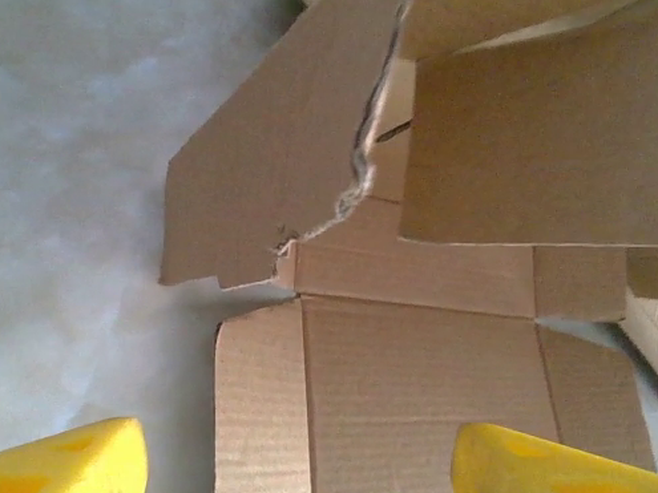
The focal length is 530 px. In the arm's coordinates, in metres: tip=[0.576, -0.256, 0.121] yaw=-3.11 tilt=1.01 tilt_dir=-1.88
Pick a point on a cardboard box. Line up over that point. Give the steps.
Cardboard box: at (406, 339)
Spot straight below the gripper: (164, 478)
Error right in the image ≈ 0.101 m
Error up in the image ≈ 0.061 m
Image right, in the arm's axes = (cos(yaw), sin(yaw)) = (cos(-3.11), sin(-3.11)) = (-1.000, -0.032)
Image up, in the arm's axes = (-sin(yaw), cos(yaw)) = (0.032, -1.000)
Move = error right · image right + error up · image up = 0.101 · (-1.000, -0.032) + 0.061 · (0.032, -1.000) = (-0.099, -0.064) m
Goal = tip + move = (0.576, -0.256) + (-0.099, -0.064) = (0.477, -0.320) m
Distance to move = √((-0.099)² + (-0.064)²) = 0.118 m
Lined up already (within 0.02 m)? 0.118 ≥ 0.02, so no
